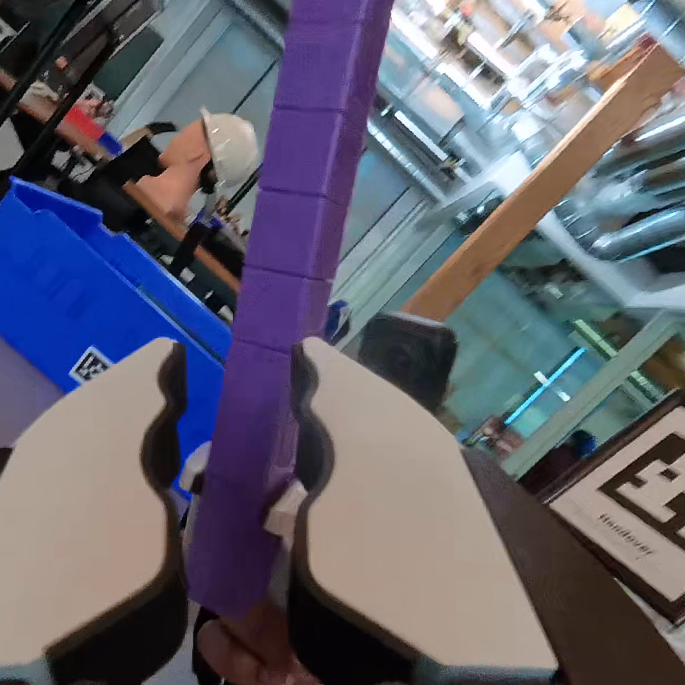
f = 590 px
Q1. For pixel (x=630, y=445) and pixel (x=635, y=585), which is farther from the camera?
A) pixel (x=630, y=445) B) pixel (x=635, y=585)
A1. A) pixel (x=630, y=445)

Q2. Give me the depth of pixel (x=406, y=607).
A) 6.9cm B) 4.0cm
A2. A) 6.9cm

Q3. Which lies at a shorter distance from the camera: pixel (x=502, y=181) or pixel (x=652, y=417)?
A) pixel (x=652, y=417) B) pixel (x=502, y=181)
A3. A) pixel (x=652, y=417)

Q4. Depth comparison between pixel (x=674, y=395) and pixel (x=378, y=468): which is farther?
A) pixel (x=378, y=468) B) pixel (x=674, y=395)
A4. B) pixel (x=674, y=395)

Q5. how far is it pixel (x=406, y=607) to pixel (x=630, y=445)
A) 258.4cm B) 162.5cm C) 102.2cm
A5. C) 102.2cm

Q6. For the log: distance between pixel (x=378, y=468) and pixel (x=674, y=395)?
A) 74.6cm B) 107.1cm
A6. B) 107.1cm

